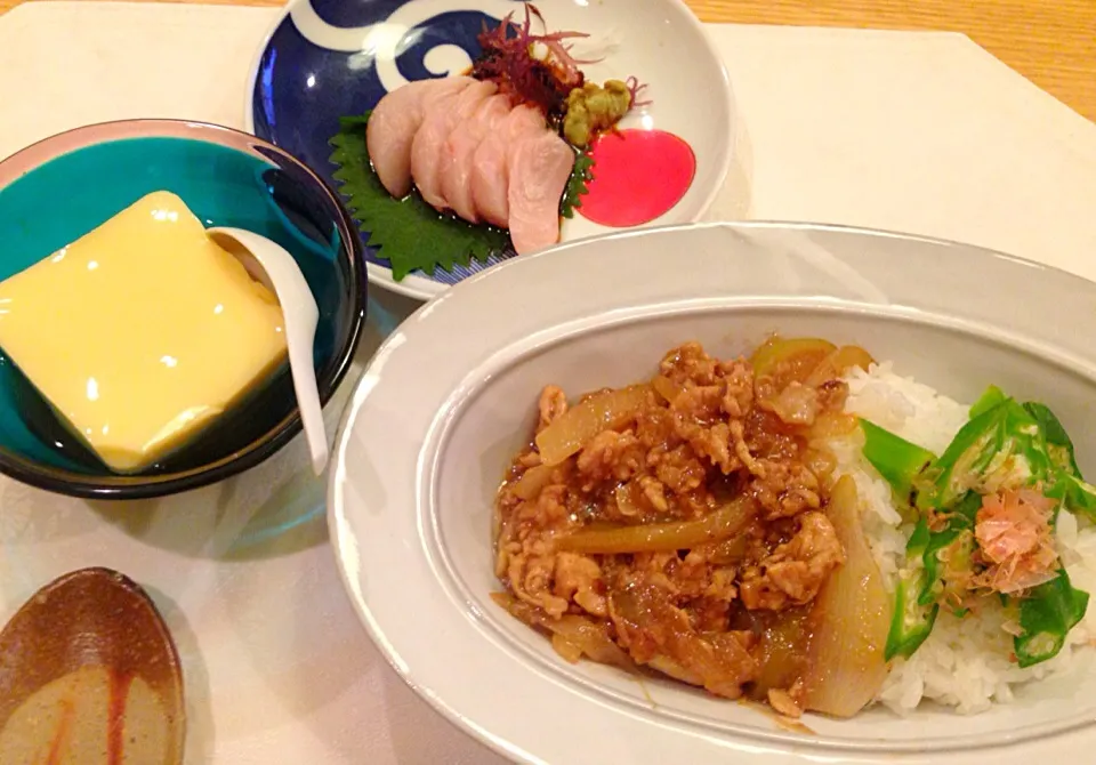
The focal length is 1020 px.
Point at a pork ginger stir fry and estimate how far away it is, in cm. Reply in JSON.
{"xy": [701, 530], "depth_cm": 29.5}
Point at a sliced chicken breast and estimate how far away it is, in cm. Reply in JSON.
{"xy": [438, 136], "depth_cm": 40.5}
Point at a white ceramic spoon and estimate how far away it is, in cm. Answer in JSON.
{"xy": [295, 319], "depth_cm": 30.4}
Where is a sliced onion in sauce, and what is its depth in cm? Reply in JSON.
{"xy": [848, 620], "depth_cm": 28.3}
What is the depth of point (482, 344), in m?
0.305
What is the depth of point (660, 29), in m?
0.447
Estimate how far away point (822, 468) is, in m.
0.303
